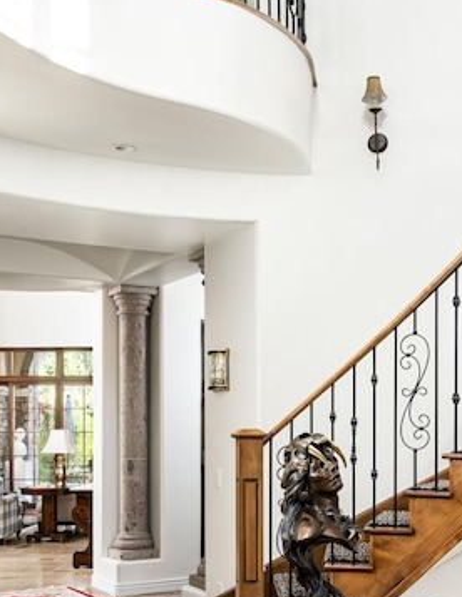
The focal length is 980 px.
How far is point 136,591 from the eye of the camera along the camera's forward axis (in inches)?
325

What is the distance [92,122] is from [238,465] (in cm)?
193

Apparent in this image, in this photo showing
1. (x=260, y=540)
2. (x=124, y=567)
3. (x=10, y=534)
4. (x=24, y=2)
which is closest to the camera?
(x=24, y=2)

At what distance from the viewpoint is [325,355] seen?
626 cm

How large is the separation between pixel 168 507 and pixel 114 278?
2.01m

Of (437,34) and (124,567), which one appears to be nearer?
(437,34)

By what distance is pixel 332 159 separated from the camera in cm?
634

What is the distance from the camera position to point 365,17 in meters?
6.46

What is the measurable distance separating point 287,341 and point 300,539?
2913mm

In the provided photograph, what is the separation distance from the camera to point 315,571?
3.42m

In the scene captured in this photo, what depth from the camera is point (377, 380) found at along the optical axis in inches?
235

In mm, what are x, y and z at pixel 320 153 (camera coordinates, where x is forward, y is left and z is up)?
(6350, -583, 941)

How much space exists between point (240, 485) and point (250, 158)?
200 centimetres

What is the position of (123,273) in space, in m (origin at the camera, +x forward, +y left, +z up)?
(8.48, 0.91, 0.21)

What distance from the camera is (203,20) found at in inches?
198

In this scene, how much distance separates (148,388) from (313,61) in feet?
11.7

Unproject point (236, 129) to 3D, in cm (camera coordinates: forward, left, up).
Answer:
(534, -4, 91)

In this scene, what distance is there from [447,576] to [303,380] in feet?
4.91

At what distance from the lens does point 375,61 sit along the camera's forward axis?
21.0ft

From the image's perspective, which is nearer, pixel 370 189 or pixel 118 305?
pixel 370 189

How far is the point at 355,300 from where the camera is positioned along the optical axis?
20.6ft

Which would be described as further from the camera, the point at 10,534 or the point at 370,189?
the point at 10,534

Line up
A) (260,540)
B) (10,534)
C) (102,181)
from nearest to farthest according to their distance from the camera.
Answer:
(260,540) → (102,181) → (10,534)
